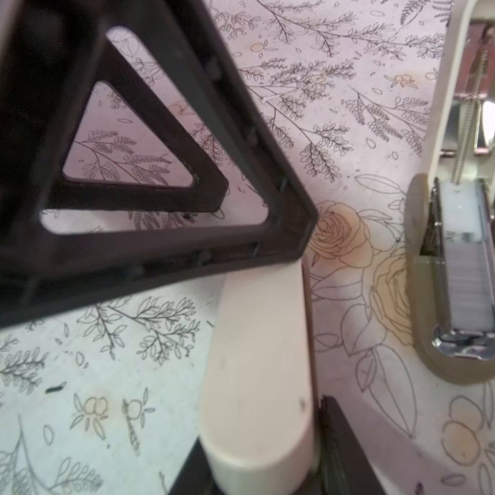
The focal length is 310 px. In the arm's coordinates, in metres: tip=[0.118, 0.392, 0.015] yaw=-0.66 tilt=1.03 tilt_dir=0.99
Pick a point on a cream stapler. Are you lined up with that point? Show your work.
Cream stapler: at (459, 195)
Going straight down, the gripper lands at: (273, 417)
Gap right in the image ≈ 0.068 m
Gap up in the image ≈ 0.063 m
Image right, in the arm's axes = (cos(yaw), sin(yaw)) = (cos(-0.66), sin(-0.66)) = (0.790, -0.613)
Image up, in the arm's axes = (-sin(yaw), cos(yaw)) = (0.613, 0.790)
Move = gap right × image right + gap up × image up = 0.068 × (0.790, -0.613) + 0.063 × (0.613, 0.790) = (0.092, 0.008) m
Goal = tip + move = (0.118, 0.392) + (0.092, 0.008) = (0.210, 0.400) m
Length of the move = √(0.092² + 0.008²) = 0.092 m
Lined up (within 0.02 m)? 0.092 ≥ 0.02, so no
